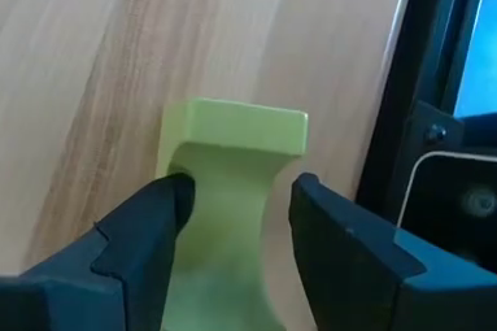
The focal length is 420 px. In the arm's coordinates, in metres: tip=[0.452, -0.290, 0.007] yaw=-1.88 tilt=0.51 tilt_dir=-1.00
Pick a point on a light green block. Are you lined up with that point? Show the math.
Light green block: at (230, 207)
Spot straight below the gripper: (226, 200)
Gap right in the picture ≈ -0.002 m
Gap up in the picture ≈ -0.001 m
Picture right, in the arm's axes = (cos(yaw), sin(yaw)) = (cos(-1.88), sin(-1.88)) = (-0.304, -0.953)
Picture up, in the arm's axes = (-sin(yaw), cos(yaw)) = (0.953, -0.304)
Move = gap right · picture right + gap up · picture up = -0.002 · (-0.304, -0.953) + (-0.001) · (0.953, -0.304) = (0.000, 0.002) m
Target = tip + move = (0.452, -0.290) + (0.000, 0.002) = (0.452, -0.288) m
Length of the move = √(0.000² + 0.002²) = 0.002 m
Lined up (within 0.02 m)? 0.002 < 0.02, so yes
